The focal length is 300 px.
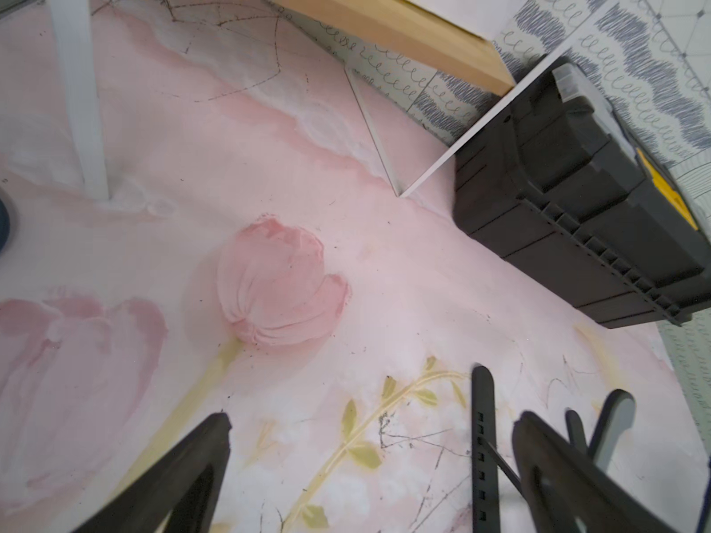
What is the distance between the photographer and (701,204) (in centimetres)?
51.8

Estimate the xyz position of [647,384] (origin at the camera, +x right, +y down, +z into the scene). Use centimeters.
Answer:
(54.0, 20.5, 52.6)

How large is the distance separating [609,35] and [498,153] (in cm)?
20.8

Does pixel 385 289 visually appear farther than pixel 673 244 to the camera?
No

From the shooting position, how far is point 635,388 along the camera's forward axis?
49.7 cm

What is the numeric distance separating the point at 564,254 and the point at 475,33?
28.8 cm

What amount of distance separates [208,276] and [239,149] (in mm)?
121

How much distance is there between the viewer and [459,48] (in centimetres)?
21.1

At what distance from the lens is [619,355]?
514mm

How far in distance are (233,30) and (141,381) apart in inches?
13.61

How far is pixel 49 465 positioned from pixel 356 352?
18.4 cm

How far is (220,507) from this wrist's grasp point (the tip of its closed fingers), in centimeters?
14.3

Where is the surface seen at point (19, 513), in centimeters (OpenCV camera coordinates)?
(-15.2, 10.5, 14.7)

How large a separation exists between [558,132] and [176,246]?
0.364 metres

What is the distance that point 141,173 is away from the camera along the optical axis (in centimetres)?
23.0

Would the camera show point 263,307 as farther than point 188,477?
Yes

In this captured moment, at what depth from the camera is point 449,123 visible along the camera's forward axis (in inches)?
19.44

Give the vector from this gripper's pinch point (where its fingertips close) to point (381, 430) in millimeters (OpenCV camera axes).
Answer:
(16, 75, 148)

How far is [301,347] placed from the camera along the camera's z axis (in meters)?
0.239

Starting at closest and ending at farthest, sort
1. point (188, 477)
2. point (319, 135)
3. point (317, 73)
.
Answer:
point (188, 477)
point (319, 135)
point (317, 73)

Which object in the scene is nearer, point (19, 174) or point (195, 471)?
point (195, 471)

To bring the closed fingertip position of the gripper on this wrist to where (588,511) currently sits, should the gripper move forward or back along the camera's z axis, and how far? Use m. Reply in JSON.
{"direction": "back", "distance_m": 0.033}

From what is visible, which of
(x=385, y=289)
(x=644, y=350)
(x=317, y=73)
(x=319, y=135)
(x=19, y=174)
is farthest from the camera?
(x=644, y=350)

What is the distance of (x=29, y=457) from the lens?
15.5 cm

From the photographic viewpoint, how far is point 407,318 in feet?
0.995

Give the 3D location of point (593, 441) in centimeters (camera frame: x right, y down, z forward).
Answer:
(16.6, 11.4, 20.2)

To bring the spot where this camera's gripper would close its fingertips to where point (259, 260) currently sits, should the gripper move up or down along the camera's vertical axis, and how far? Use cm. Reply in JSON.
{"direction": "up", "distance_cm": 5.3}
